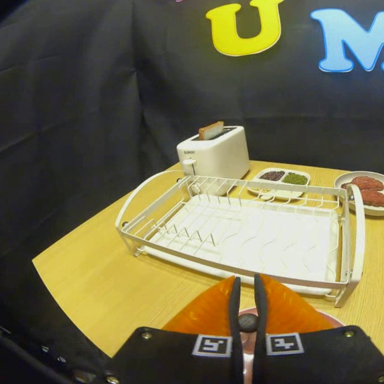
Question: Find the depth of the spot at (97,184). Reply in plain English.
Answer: Relative to the camera, the spot at (97,184) sits at a depth of 90.2 centimetres.

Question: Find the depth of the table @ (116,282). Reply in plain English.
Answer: Relative to the camera, the table @ (116,282) sits at a depth of 37.5 centimetres.

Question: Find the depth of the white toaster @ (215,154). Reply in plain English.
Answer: Relative to the camera, the white toaster @ (215,154) sits at a depth of 53.4 centimetres.

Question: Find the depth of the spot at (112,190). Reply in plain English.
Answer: Relative to the camera, the spot at (112,190) sits at a depth of 96.0 centimetres.

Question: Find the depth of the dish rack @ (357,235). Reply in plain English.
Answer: Relative to the camera, the dish rack @ (357,235) sits at a depth of 20.0 centimetres.

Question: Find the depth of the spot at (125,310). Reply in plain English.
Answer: Relative to the camera, the spot at (125,310) sits at a depth of 30.4 centimetres.

